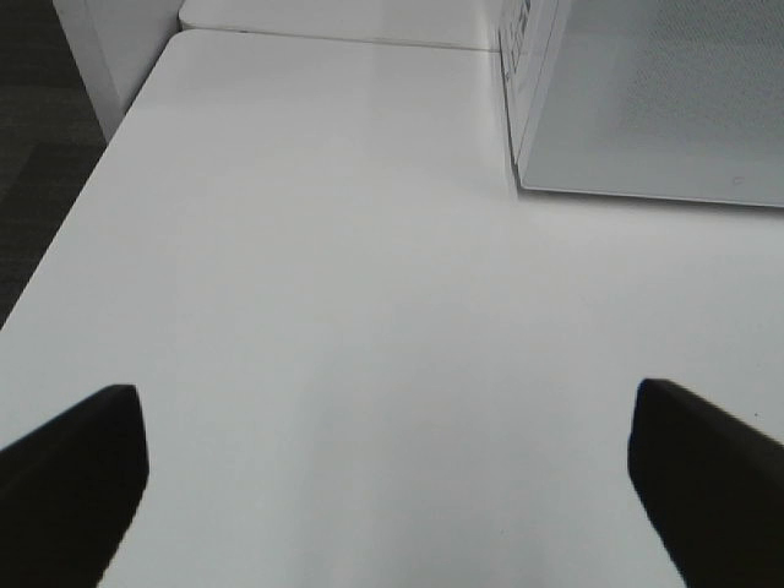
Query: How far is the microwave at (x=649, y=98) from the end of the gripper fingers?
Result: 40.2 centimetres.
